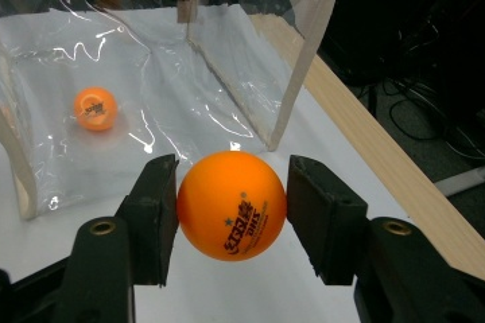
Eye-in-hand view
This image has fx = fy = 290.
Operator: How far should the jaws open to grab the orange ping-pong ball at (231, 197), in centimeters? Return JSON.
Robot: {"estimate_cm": 3.2}
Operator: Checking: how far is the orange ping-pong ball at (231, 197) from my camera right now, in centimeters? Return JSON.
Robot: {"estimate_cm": 7.6}
